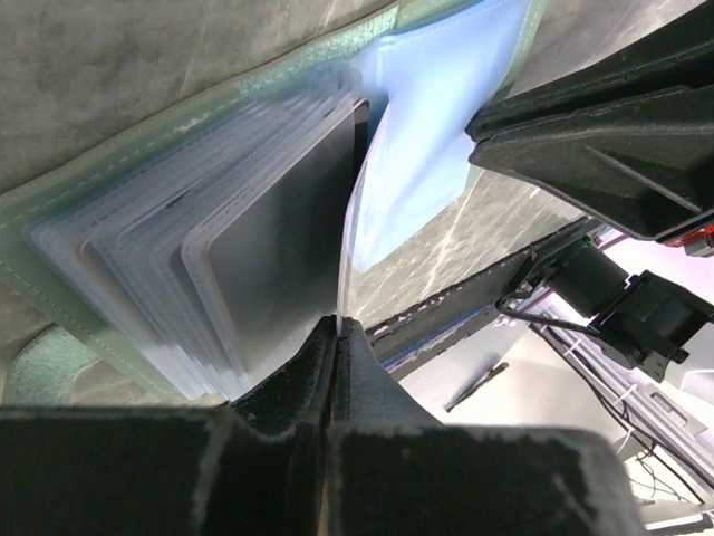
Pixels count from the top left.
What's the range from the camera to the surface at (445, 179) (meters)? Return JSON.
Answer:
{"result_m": 0.193}
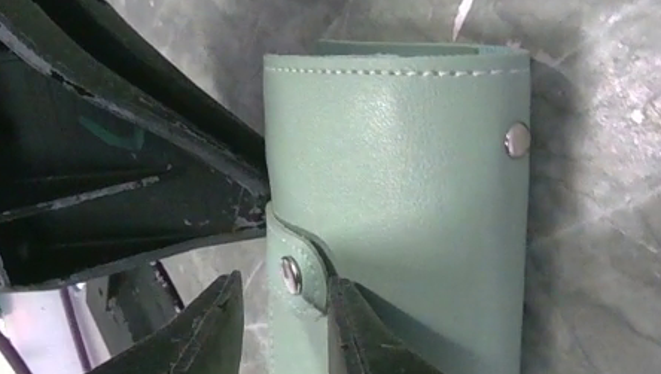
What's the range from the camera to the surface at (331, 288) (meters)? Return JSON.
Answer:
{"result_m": 0.134}
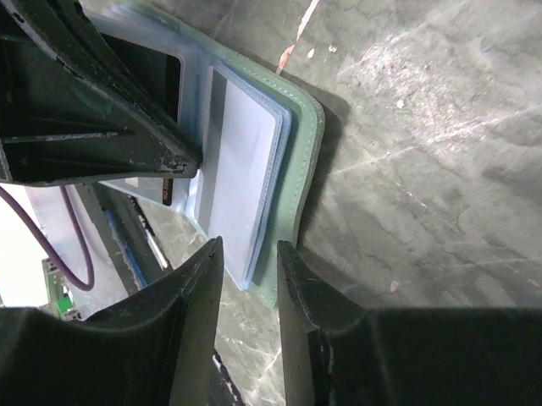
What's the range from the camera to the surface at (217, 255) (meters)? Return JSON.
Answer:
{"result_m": 0.128}
